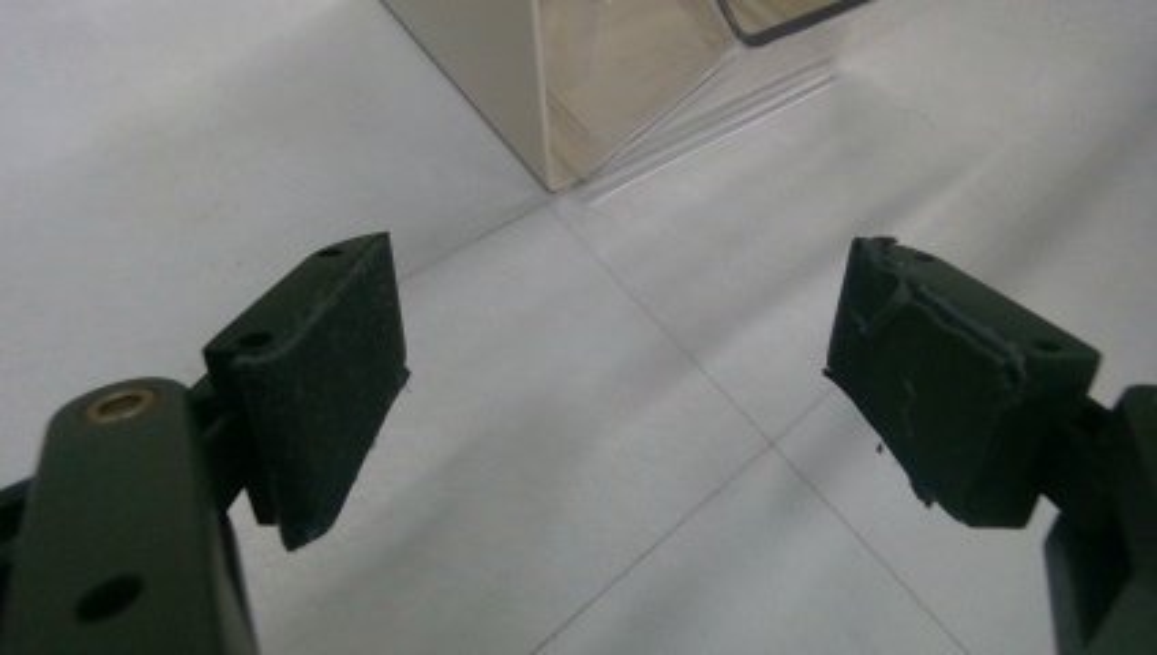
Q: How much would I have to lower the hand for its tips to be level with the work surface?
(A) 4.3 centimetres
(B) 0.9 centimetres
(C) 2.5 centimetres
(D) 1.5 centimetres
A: (A) 4.3 centimetres
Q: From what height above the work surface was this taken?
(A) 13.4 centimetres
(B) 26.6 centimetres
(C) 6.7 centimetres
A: (A) 13.4 centimetres
